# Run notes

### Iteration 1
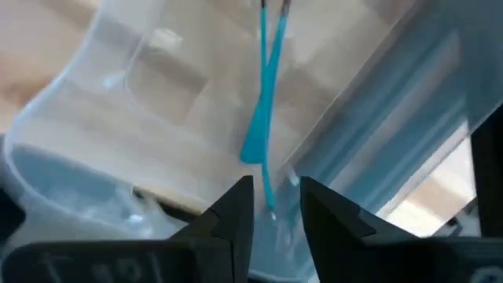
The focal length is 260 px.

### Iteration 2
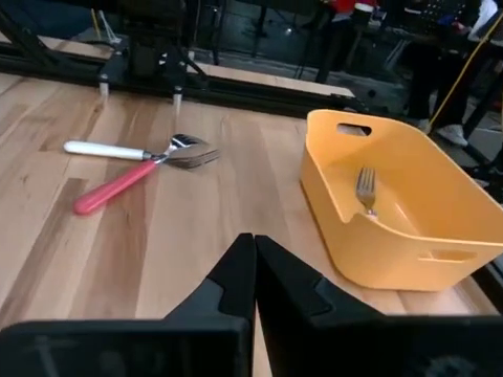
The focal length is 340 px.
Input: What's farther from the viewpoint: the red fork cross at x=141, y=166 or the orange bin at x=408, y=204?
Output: The orange bin is further away.
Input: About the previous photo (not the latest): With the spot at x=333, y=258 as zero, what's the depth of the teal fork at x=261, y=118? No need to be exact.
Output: About 10cm further away.
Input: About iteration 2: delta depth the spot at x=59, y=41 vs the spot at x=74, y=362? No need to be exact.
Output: 57cm more distance.
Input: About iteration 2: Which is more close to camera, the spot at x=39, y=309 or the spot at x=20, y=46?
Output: The spot at x=39, y=309 is the nearer one.
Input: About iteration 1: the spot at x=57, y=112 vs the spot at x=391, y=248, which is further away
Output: I think the spot at x=57, y=112.
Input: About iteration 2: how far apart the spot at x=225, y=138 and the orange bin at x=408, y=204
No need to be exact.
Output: It comes to 24cm.
